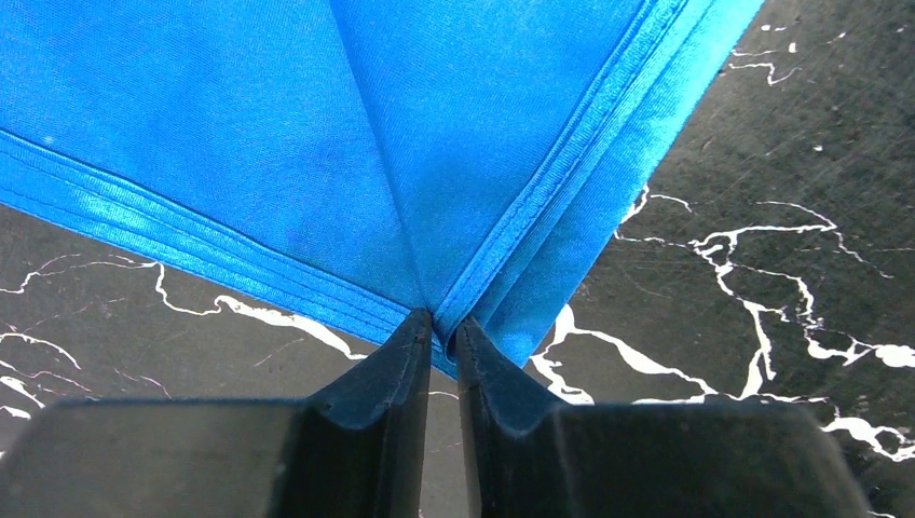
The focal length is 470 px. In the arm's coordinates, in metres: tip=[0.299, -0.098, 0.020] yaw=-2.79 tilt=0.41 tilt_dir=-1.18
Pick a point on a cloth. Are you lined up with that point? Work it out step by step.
Cloth: pixel (370, 157)
Spot straight below the gripper: (441, 318)
Gap right in the picture ≈ -0.020 m
Gap up in the picture ≈ 0.050 m
Picture right, in the arm's axes = (cos(yaw), sin(yaw)) = (cos(-2.79), sin(-2.79)) = (-0.939, -0.344)
Picture up, in the arm's axes = (-sin(yaw), cos(yaw)) = (0.344, -0.939)
Move = gap right × picture right + gap up × picture up = -0.020 × (-0.939, -0.344) + 0.050 × (0.344, -0.939) = (0.036, -0.040) m
New position = tip + move = (0.299, -0.098) + (0.036, -0.040) = (0.335, -0.138) m
Distance to move = √(0.036² + (-0.040)²) = 0.054 m
Lined up (within 0.02 m)? 0.054 ≥ 0.02, so no
